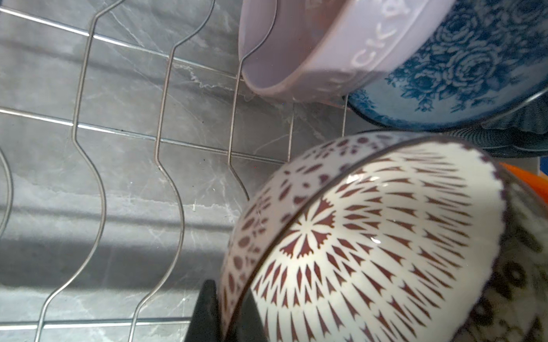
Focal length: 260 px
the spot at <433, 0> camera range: 8.6 cm
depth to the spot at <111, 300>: 15.2 cm
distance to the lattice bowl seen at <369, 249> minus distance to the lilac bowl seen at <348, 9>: 6.0 cm
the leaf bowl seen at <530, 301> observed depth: 11.5 cm
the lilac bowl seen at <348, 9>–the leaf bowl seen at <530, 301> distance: 11.4 cm
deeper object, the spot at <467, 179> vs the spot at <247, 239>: the spot at <467, 179>
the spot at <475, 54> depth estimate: 17.4 cm
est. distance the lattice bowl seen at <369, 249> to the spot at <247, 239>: 8.4 cm
